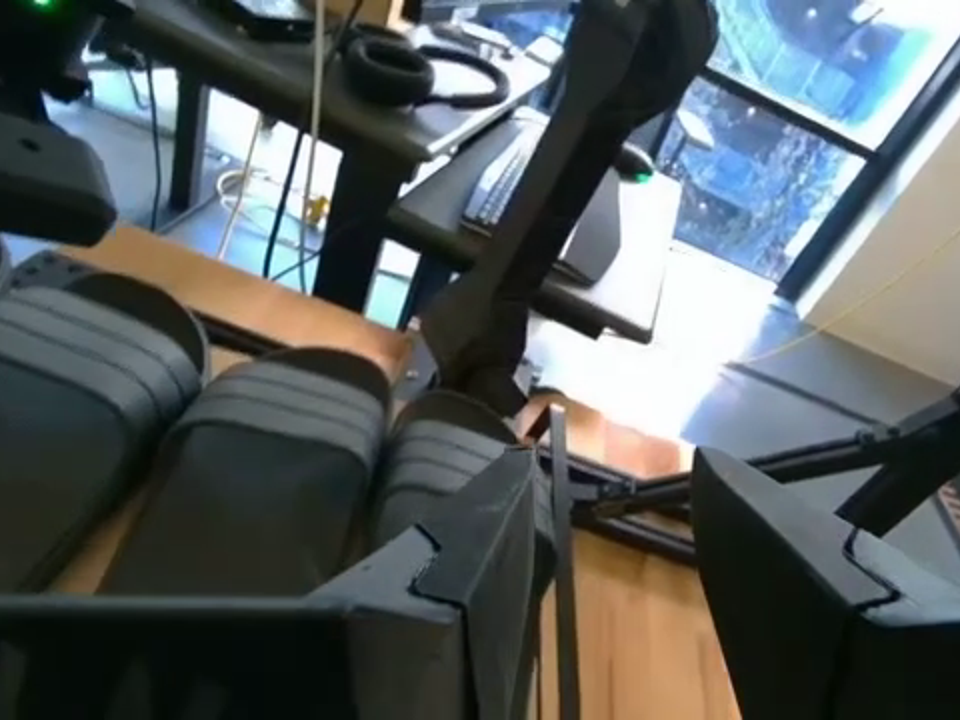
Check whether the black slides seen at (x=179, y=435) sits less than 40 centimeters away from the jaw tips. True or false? True
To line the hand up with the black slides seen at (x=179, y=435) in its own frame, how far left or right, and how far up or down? 18.2 centimeters to the left, then 7.4 centimeters down
